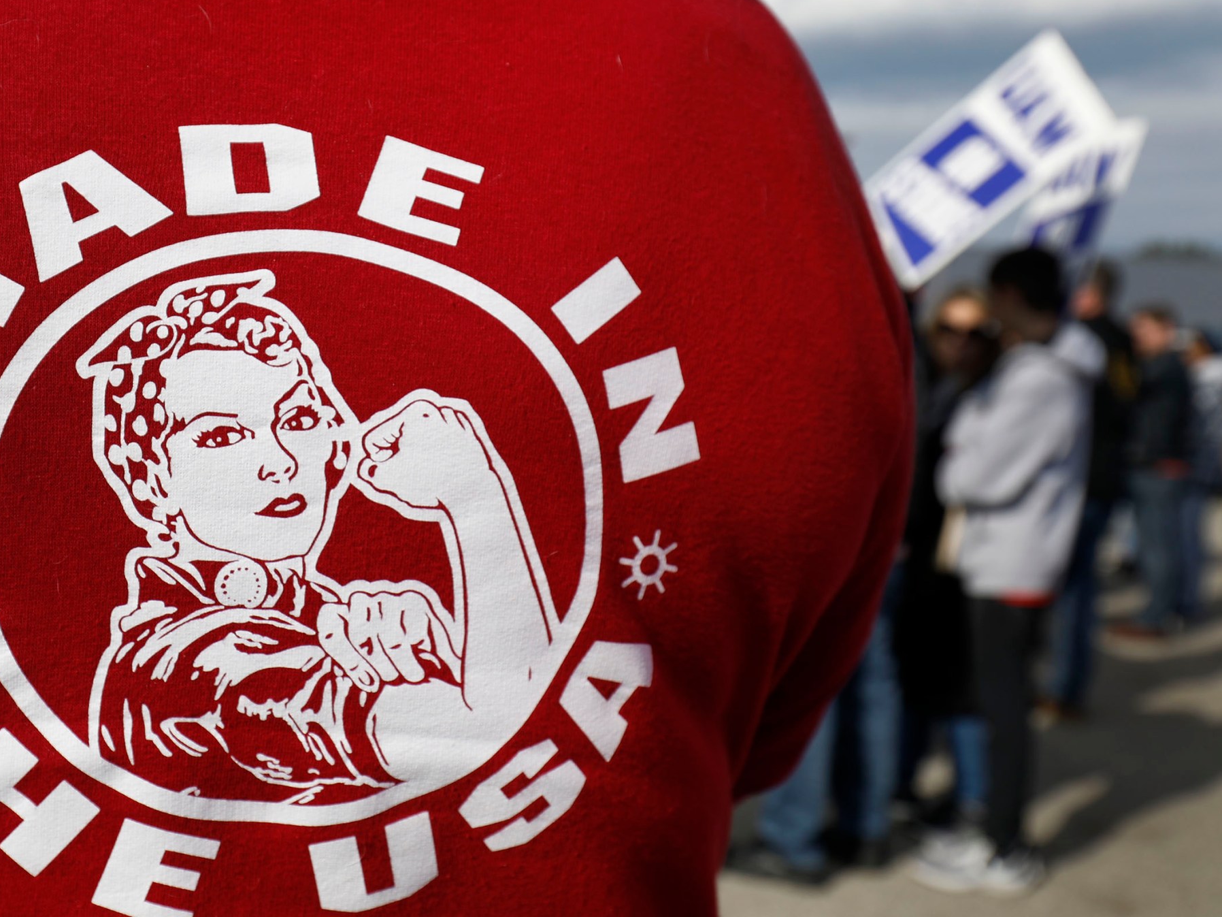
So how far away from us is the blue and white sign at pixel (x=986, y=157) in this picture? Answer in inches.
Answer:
The depth is 194.6 in.
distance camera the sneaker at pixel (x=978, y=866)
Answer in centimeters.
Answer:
The camera is 485.0 cm from the sneaker at pixel (x=978, y=866).
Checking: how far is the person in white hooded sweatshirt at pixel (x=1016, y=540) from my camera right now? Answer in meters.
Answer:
Looks like 4.701 m.
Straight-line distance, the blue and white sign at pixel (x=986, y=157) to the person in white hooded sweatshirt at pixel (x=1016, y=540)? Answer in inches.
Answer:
Straight line: 40.6 in.
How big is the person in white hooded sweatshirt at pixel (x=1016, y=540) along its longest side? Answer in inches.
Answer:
63.7 in end to end.
